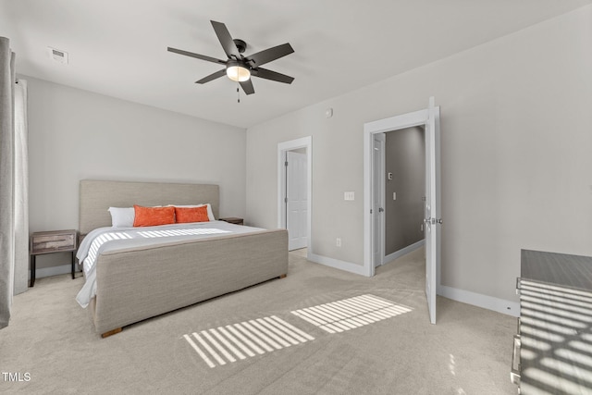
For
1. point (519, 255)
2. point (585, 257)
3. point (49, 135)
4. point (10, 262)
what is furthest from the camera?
point (49, 135)

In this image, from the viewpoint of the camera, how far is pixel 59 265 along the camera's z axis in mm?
3516

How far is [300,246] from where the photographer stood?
17.6ft

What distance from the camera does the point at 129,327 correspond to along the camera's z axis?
2.11m

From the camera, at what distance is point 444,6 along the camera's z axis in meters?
2.02

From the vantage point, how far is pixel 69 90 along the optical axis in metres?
3.55

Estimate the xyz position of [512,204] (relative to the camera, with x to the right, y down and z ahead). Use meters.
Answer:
(2.09, 0.07, 2.38)

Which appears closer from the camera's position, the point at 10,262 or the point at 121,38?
the point at 10,262

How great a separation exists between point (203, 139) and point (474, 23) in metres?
4.43

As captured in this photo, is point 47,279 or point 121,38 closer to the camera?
point 121,38

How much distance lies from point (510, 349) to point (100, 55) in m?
4.70

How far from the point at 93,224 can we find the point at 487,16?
529 cm

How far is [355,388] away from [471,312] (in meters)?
1.66

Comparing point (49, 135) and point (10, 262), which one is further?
point (49, 135)

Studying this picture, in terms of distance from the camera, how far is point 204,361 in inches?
66.8

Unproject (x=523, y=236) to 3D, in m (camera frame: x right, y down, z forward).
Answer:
(2.14, 0.37, 2.32)

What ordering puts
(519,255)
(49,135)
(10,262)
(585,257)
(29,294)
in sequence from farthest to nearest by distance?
(49,135), (29,294), (519,255), (10,262), (585,257)

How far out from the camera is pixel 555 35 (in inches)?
85.5

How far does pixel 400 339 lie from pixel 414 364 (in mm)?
286

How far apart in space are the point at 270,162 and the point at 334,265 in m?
2.42

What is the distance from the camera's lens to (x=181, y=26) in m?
2.25

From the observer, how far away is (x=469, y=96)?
2.61 metres

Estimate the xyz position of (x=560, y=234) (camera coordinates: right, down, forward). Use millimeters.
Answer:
(2305, 323, 2150)
